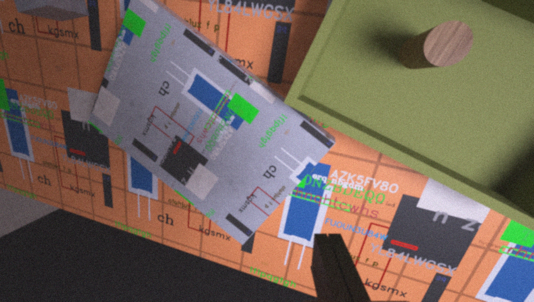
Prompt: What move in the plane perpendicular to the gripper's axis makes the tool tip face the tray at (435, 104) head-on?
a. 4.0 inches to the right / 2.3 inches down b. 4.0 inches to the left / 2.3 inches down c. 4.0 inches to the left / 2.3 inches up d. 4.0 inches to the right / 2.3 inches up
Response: d

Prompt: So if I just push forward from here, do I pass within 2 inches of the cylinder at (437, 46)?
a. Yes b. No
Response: b

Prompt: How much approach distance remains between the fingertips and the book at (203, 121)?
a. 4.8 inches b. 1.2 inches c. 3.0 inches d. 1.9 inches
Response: a

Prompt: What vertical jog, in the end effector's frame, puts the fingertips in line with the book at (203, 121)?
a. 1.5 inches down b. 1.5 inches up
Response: b

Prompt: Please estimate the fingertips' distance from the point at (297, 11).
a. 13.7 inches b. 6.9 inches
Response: b

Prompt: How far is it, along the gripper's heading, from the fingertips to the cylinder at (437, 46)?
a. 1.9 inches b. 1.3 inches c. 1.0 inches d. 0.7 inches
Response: a

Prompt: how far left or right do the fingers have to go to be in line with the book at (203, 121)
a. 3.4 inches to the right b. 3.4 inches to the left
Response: b

